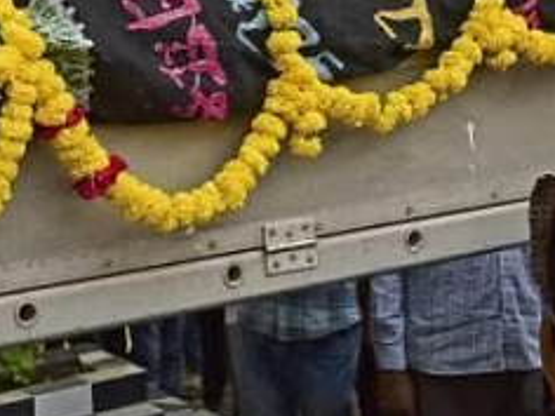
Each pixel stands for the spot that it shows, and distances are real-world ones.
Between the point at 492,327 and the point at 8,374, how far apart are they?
1.81 metres

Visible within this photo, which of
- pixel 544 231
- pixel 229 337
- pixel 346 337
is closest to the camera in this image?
pixel 544 231

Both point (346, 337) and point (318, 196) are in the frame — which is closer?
point (318, 196)

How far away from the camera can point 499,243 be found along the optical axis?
8.93 ft

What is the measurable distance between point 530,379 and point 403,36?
5.52 feet

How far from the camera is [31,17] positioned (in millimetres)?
2194

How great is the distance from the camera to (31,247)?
7.33ft

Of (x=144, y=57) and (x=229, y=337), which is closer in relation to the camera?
(x=144, y=57)

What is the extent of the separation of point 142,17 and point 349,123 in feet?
1.33

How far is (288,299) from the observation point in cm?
424

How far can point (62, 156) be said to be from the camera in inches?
85.9

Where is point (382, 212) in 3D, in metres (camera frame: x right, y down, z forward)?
(0.18, 0.01, 2.58)

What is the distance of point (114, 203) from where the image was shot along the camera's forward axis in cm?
223

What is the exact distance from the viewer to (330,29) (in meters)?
2.46

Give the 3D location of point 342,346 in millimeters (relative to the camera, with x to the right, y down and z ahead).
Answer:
(183, 390, 4350)

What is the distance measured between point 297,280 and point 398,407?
1590 millimetres

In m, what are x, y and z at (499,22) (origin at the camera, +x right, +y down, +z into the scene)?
(0.38, -0.32, 2.60)

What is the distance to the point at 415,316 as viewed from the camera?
3923 millimetres

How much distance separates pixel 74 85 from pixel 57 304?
0.32 meters

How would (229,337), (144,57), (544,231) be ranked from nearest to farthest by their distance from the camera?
1. (544,231)
2. (144,57)
3. (229,337)

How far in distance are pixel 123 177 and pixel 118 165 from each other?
26mm

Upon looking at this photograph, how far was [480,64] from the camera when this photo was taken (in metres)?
2.65

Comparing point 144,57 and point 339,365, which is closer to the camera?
point 144,57
